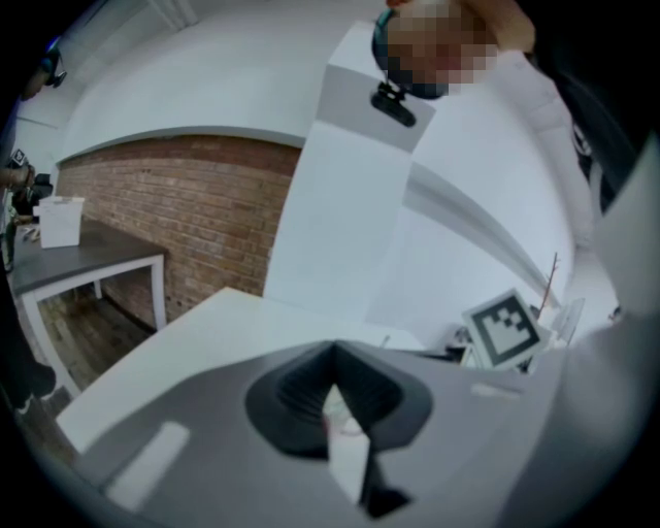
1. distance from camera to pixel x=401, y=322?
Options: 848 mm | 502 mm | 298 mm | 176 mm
848 mm
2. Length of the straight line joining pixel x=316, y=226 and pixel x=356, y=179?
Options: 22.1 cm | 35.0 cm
22.1 cm
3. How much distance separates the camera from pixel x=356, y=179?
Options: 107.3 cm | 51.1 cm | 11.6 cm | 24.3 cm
51.1 cm
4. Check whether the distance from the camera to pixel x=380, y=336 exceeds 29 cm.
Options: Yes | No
Yes
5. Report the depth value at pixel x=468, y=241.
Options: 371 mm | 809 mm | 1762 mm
809 mm
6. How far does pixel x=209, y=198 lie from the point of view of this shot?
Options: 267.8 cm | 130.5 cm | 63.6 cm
63.6 cm
